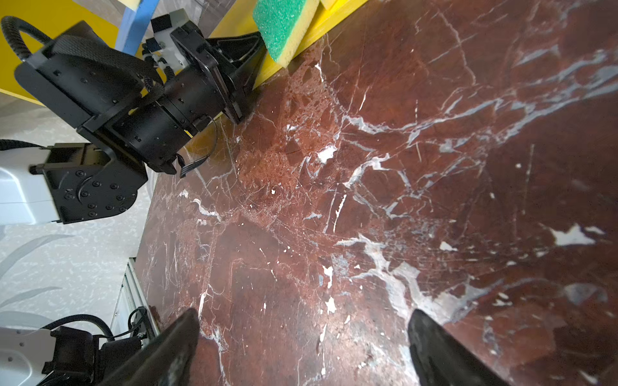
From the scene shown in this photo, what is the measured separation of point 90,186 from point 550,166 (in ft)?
1.144

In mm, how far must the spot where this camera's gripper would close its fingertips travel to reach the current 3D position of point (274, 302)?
138

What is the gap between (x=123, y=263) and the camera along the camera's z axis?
0.622 metres

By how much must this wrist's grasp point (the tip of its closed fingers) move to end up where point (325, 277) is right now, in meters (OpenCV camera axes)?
(0.021, 0.016, 0.091)

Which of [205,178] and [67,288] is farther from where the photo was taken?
[67,288]

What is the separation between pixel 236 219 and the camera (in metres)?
0.291

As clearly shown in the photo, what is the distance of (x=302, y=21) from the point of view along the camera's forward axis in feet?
0.723

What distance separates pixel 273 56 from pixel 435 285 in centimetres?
25.6

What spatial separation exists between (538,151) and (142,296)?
655mm

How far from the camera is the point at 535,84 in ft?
0.389

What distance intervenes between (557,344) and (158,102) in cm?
34.4

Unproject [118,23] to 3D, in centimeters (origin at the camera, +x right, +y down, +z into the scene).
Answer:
(-44.0, -38.9, 52.6)

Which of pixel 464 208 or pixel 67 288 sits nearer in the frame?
pixel 464 208

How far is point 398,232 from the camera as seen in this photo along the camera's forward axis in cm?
15.3

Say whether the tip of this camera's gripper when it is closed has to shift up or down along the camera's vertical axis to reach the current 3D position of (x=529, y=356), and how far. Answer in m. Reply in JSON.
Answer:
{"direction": "down", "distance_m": 0.022}

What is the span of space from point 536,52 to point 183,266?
0.459 meters

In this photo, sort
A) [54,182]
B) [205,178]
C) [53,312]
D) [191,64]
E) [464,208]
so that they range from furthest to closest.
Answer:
[53,312] > [205,178] > [191,64] > [54,182] > [464,208]

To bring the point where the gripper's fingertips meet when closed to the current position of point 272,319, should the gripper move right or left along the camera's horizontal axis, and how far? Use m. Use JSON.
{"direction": "left", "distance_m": 0.027}

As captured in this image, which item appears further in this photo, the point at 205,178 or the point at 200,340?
the point at 205,178

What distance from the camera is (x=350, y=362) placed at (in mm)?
158

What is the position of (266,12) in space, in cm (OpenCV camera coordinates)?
(-4.2, -20.2, 25.7)

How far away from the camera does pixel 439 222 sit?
0.137 m

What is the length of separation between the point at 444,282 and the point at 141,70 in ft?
0.986

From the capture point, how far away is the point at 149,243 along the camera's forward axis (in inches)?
20.67

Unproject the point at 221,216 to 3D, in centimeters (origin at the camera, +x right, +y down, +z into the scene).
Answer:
(-11.8, 3.0, 32.0)

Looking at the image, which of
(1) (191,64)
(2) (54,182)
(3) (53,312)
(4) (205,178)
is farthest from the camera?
(3) (53,312)

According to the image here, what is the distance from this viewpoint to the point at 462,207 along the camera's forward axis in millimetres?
131
